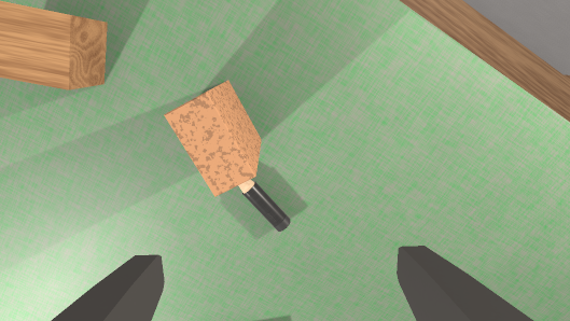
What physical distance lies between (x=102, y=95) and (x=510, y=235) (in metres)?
0.421

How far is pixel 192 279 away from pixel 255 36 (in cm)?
25.4

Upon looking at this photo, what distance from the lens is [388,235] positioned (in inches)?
13.50

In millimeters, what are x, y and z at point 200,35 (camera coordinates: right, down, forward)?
(-72, -108, 278)

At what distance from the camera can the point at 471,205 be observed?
33.5cm

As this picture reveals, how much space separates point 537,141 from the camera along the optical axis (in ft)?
1.040

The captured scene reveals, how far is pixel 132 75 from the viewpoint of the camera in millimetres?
286

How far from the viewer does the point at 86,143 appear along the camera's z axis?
30.3 cm

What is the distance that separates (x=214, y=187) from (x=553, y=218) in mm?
345

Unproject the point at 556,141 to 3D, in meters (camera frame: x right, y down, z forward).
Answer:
(0.257, -0.018, 0.318)

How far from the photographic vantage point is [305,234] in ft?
1.114

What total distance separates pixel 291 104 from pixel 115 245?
22.8cm

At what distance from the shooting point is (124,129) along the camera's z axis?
30.0 cm

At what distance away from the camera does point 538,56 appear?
1.066 meters

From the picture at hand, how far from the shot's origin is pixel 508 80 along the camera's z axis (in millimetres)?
298

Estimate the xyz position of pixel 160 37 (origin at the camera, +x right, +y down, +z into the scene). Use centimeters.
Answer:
(-10.8, -10.6, 27.7)
